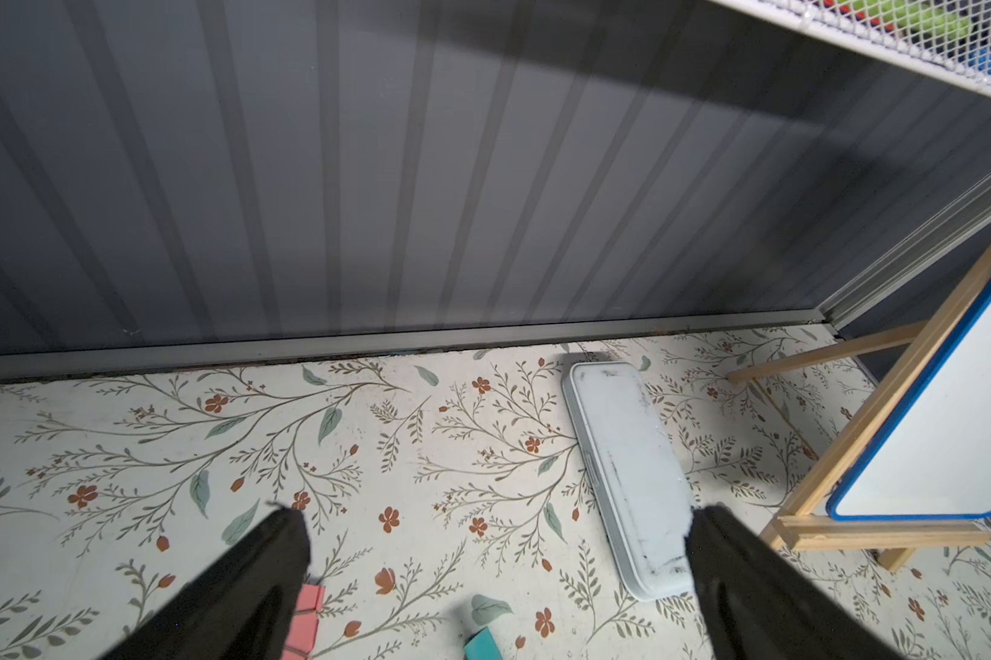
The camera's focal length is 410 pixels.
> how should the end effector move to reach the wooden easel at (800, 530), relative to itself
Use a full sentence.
The TCP reaches the wooden easel at (800, 530) after a tool-frame translation of 24.7 centimeters right, 21.5 centimeters down and 14.8 centimeters forward.
